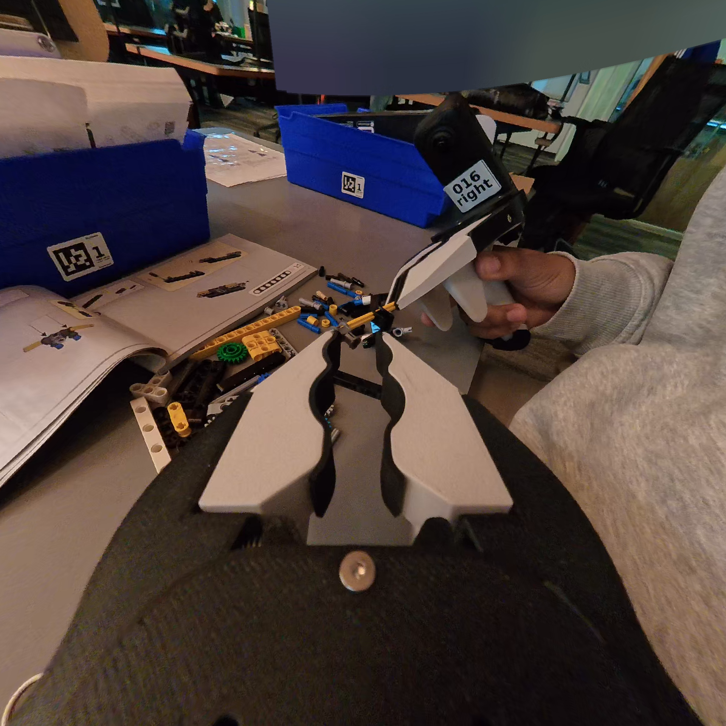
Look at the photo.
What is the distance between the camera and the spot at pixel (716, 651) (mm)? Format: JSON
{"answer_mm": 105}
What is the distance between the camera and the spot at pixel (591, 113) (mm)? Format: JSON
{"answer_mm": 3803}
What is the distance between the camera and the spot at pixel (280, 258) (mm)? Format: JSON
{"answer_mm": 343}
